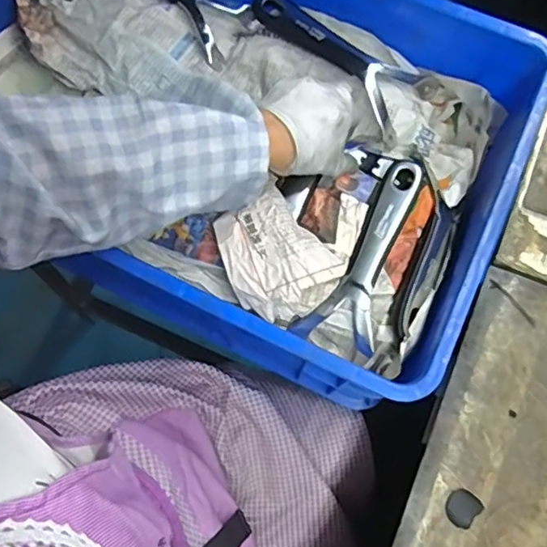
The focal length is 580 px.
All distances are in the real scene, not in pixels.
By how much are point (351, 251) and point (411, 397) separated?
0.494 ft

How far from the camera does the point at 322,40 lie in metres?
0.585

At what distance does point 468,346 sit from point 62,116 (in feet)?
1.153

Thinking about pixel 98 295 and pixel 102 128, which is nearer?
pixel 102 128

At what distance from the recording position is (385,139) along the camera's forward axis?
583mm

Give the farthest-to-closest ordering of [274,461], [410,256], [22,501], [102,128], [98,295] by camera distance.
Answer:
[98,295]
[274,461]
[410,256]
[102,128]
[22,501]

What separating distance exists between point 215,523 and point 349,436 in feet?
0.620

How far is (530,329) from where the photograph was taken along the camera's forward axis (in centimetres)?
47.8

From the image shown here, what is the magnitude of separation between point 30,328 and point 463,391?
98.6 centimetres

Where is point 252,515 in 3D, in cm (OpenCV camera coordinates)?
(-2.3, 25.2, 59.7)

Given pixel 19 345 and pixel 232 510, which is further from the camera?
pixel 19 345

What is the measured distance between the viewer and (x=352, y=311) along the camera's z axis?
50.9 cm

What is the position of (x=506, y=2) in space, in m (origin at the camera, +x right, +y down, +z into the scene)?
(0.524, -0.610, 1.341)

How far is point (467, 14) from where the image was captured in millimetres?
539

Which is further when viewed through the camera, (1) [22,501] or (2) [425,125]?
(2) [425,125]

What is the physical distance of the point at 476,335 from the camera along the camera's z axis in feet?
1.568

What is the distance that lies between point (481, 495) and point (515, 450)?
43 mm

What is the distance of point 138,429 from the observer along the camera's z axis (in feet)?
1.637

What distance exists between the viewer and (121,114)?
394mm

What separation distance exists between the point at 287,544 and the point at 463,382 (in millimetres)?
277

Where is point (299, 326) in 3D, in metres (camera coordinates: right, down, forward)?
(0.023, 0.047, 0.514)

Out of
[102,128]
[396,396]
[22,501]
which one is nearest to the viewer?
[22,501]

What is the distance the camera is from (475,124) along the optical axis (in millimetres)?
559
